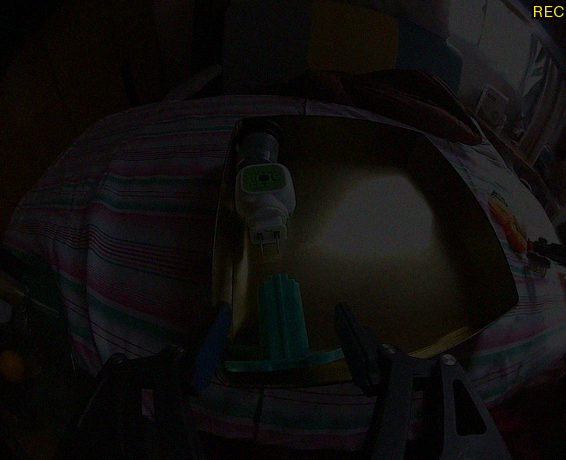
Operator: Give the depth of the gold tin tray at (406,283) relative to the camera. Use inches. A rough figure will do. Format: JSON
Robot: {"value_in": 7}
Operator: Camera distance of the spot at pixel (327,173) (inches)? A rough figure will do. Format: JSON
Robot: {"value_in": 10}
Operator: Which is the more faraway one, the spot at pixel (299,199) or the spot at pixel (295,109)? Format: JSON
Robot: {"value": "spot at pixel (295,109)"}
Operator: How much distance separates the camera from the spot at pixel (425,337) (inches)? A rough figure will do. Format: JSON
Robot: {"value_in": 6}
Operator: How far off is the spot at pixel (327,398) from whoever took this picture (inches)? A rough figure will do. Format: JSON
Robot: {"value_in": 5}
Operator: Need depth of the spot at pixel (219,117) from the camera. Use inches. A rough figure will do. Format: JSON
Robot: {"value_in": 13}
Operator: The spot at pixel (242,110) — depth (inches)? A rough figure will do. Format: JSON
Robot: {"value_in": 14}
